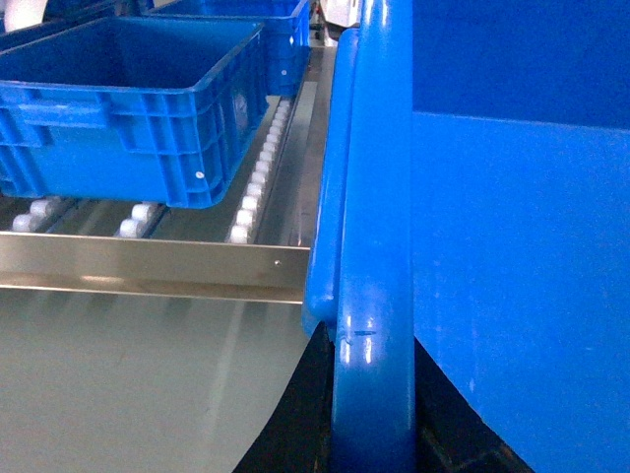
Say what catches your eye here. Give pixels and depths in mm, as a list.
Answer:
- blue box (129, 109): 470 mm
- held box (512, 256): 256 mm

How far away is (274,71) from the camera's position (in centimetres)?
85.4

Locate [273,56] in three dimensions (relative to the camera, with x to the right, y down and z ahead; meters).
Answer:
(-0.113, -0.401, 0.840)

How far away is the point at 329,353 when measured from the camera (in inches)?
3.20

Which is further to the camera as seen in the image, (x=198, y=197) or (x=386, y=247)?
(x=198, y=197)

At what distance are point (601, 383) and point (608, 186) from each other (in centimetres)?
13.9

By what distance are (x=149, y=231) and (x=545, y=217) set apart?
1.625ft

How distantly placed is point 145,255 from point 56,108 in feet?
0.64

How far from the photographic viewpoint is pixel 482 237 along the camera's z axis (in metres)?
0.26

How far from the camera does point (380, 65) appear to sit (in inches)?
4.02

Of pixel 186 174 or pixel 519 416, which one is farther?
pixel 186 174

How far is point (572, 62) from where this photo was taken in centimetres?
27.5

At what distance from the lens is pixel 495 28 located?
0.842ft

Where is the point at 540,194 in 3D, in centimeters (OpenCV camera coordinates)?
(14.7, -3.6, 27.3)

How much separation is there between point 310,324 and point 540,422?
18.8 centimetres

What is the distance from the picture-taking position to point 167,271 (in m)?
0.52

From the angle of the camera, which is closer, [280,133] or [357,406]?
[357,406]

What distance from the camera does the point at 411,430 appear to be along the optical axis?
69mm
